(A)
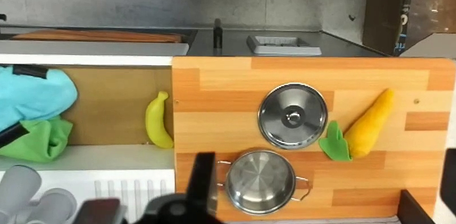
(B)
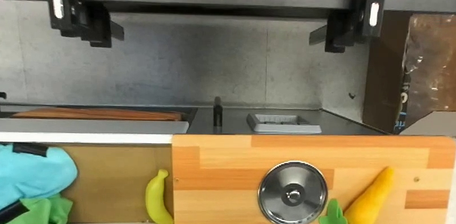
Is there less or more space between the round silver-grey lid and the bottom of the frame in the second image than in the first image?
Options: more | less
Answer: less
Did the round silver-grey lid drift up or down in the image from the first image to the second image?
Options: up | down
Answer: down
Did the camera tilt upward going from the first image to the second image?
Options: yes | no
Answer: yes
